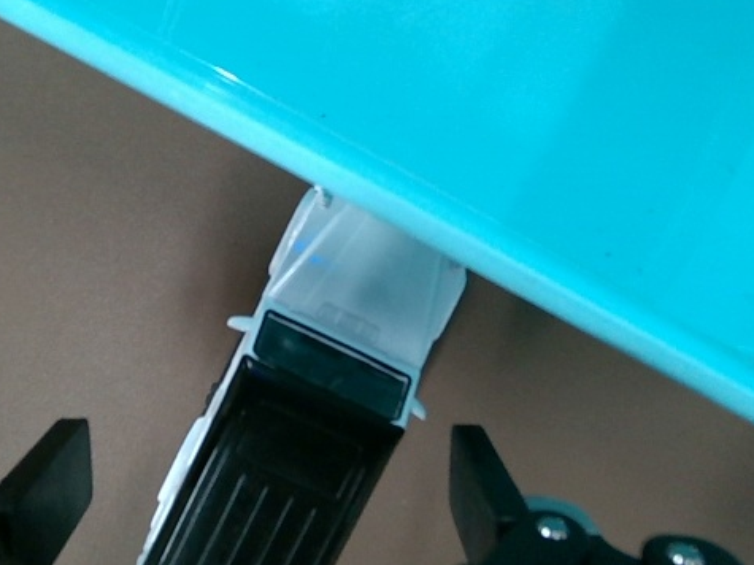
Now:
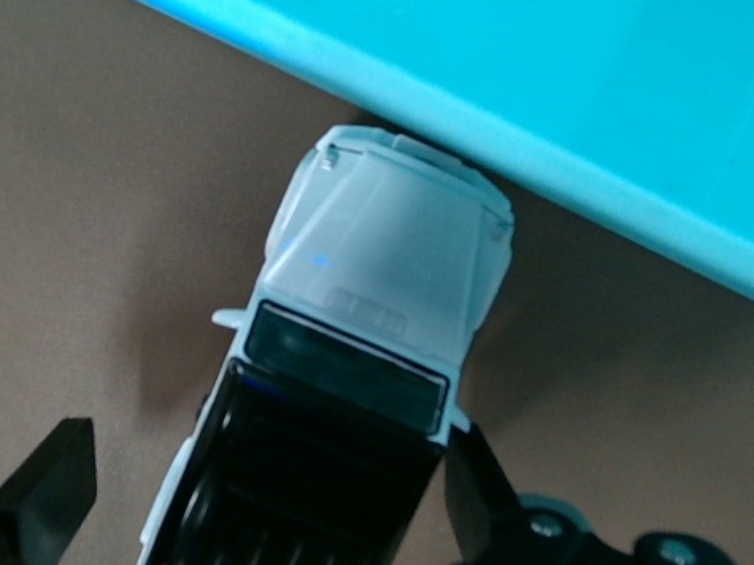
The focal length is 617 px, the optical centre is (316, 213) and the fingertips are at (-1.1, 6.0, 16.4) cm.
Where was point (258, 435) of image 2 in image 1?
[262, 415]
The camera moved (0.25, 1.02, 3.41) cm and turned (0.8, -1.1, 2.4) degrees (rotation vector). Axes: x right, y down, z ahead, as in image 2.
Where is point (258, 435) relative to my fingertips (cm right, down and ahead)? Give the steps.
In image 1: (262, 415)
Lens distortion: small
With the camera's turn undone = (262, 415) rotated by (-0.8, 1.1, -2.4) degrees = (282, 426)
Parallax in x = 282 - 258 = 24 px
Pixels from centre = 282 - 316 = -34 px
Depth = (focal length * move right - pixels from centre * move ahead) / parallax = (617 * 0.25 - (-34) * 3.41) / 24 = (154.25 - (-115.94)) / 24 = 270.19 / 24 = 11.3 cm
Right of the camera = (x - centre x) * depth / focal length = (258 - 316) * 11.3 / 617 = -1.1 cm
Down from the camera = (y - centre y) * depth / focal length = (435 - 213) * 11.3 / 617 = 4.1 cm
From the fingertips = (right, down, depth) - fingertips = (-1.1, 4.1, 11.3) - (-1.1, 6.0, 16.4) = (0.0, -1.9, -5.1) cm
Between the fingers? no
